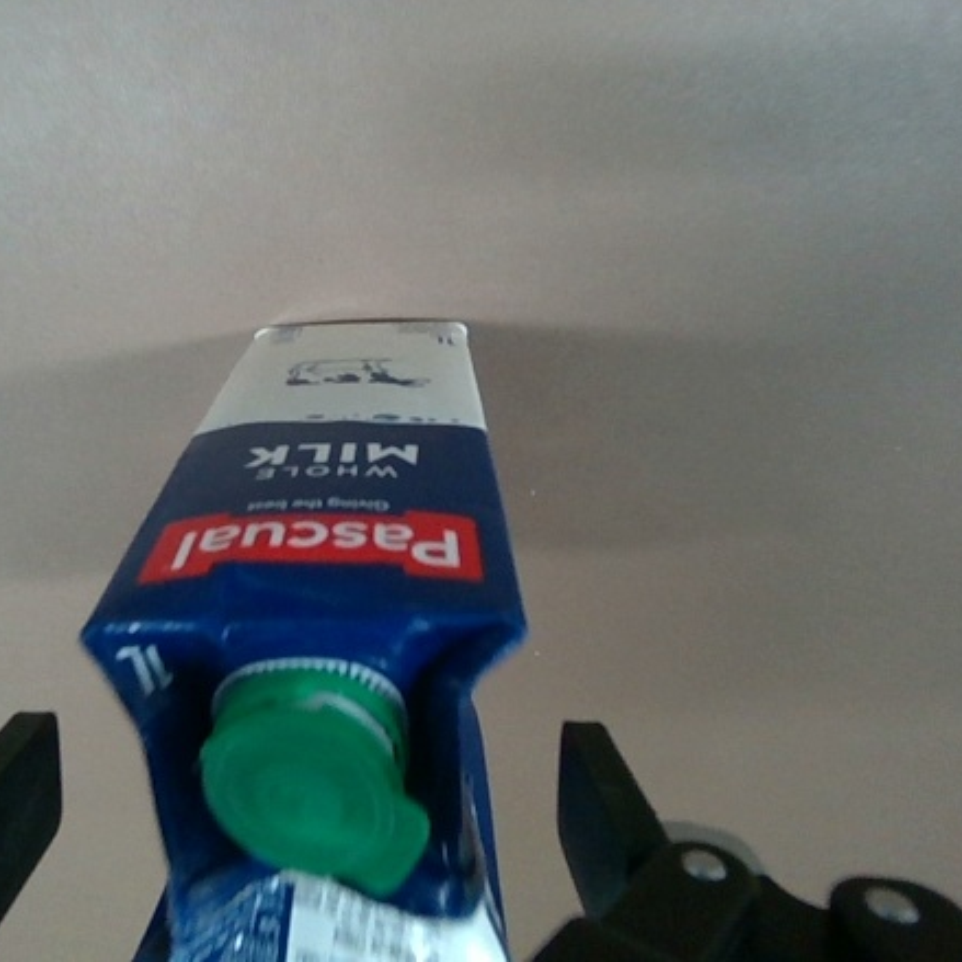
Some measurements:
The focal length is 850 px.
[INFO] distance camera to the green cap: 0.118 m
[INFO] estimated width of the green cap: 0.028 m
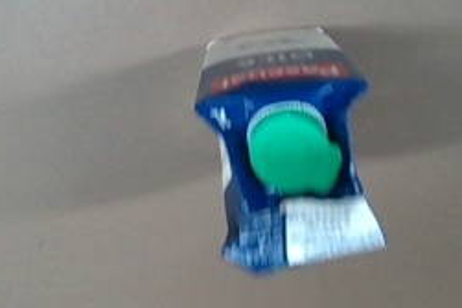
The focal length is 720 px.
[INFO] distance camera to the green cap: 0.275 m
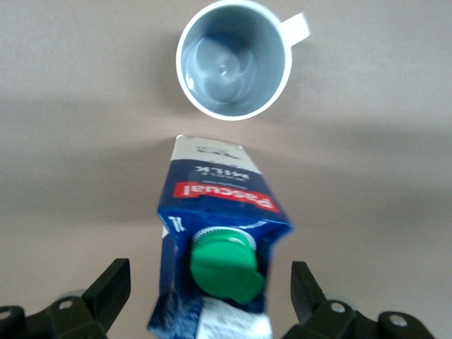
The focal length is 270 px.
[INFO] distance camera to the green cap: 0.132 m
